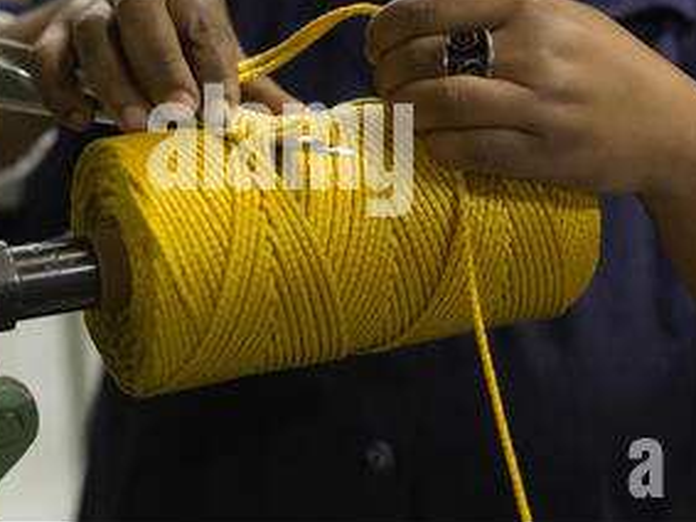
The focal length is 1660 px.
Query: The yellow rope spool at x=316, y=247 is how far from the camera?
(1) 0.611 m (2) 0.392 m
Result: (1) 0.611 m
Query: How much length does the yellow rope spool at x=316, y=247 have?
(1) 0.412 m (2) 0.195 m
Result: (2) 0.195 m
